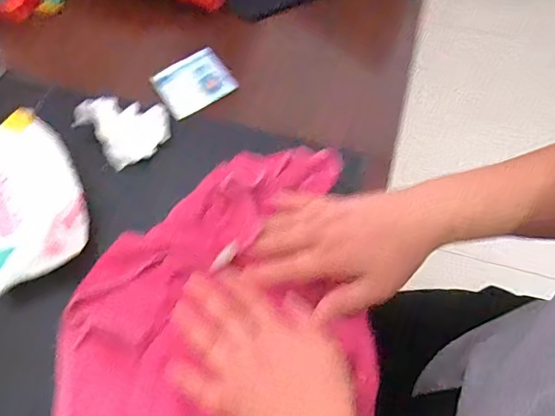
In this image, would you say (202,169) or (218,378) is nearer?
(218,378)

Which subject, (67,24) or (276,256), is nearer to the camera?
(276,256)

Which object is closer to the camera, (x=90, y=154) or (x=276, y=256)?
(x=276, y=256)

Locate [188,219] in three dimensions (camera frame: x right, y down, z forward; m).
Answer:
(-0.083, 0.011, 0.447)

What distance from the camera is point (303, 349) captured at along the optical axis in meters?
0.397

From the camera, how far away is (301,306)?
0.409 metres

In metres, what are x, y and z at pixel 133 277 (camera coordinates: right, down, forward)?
(-0.130, 0.063, 0.432)

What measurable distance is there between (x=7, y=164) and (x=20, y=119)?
0.156 ft

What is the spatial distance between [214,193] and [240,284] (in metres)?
0.089

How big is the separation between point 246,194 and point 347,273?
11.9 centimetres

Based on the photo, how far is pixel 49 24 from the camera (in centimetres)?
59.3

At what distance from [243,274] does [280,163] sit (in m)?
0.120

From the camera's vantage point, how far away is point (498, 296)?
66.2 cm

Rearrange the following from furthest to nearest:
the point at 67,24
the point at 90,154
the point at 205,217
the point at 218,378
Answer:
the point at 67,24
the point at 90,154
the point at 205,217
the point at 218,378

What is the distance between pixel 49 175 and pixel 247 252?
20.8 cm

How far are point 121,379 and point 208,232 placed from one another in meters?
0.142

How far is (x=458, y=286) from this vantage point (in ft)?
2.203

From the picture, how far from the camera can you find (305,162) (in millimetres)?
477

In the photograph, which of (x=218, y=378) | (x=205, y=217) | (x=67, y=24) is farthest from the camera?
(x=67, y=24)

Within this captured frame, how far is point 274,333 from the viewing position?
40.4cm

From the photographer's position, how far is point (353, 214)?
1.371 feet

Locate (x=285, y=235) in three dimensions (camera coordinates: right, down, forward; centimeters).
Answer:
(0.7, 2.4, 43.0)

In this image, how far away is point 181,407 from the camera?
379 mm
